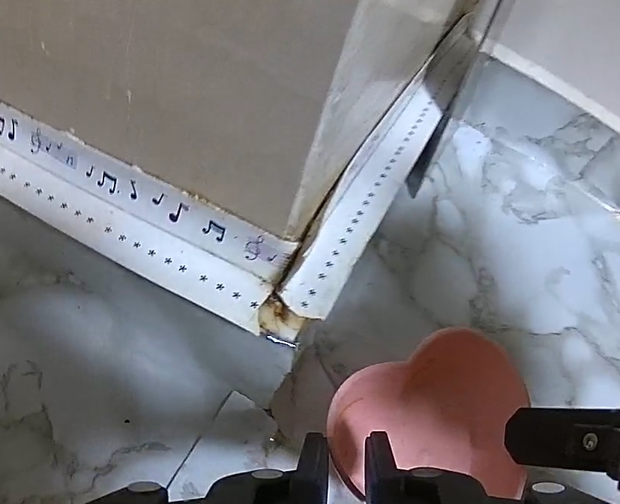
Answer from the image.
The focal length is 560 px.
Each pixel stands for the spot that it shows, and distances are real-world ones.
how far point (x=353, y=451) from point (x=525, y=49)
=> 11.2 inches.
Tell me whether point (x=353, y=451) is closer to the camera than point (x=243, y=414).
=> Yes.
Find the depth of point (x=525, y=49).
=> 12.8 inches.
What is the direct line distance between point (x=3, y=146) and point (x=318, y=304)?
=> 5.3 inches.
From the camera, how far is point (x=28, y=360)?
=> 7.9 inches.
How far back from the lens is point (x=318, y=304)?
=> 7.1 inches.
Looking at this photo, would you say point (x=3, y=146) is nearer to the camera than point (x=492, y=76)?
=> Yes.
